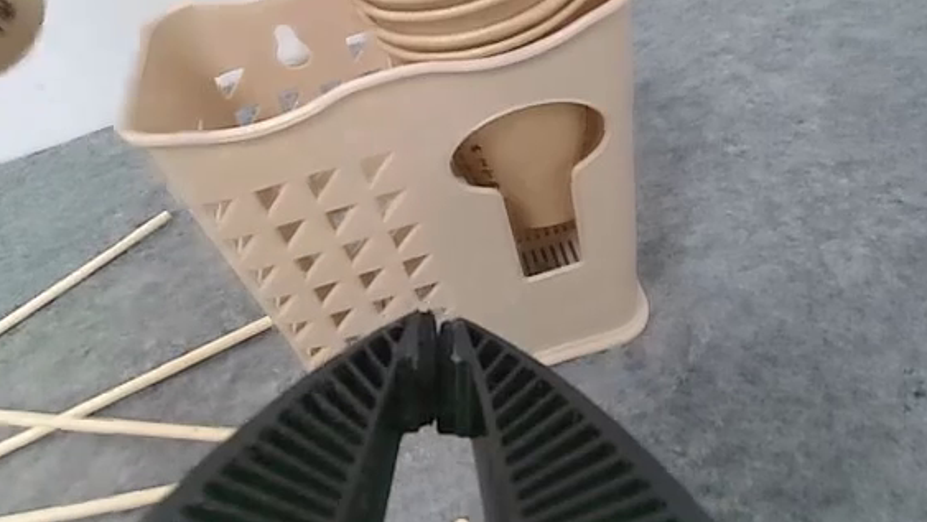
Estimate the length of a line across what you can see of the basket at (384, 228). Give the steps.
Physical size ≈ 14.2 cm
Edge pixels: (163, 173), (632, 157)
Size in pixels = √((632 - 163)² + (173 - 157)²) = 469 px
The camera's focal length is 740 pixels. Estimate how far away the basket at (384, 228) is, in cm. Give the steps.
Distance from the camera = focal length · physical size / size in pixels = 740 · 14.2 / 469 = 22.4 cm
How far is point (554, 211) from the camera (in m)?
0.254
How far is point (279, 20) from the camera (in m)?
0.255
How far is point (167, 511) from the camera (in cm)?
8.2
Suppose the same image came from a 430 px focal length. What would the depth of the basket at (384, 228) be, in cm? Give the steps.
Distance from the camera = focal length · physical size / size in pixels = 430 · 14.2 / 469 = 13.0 cm
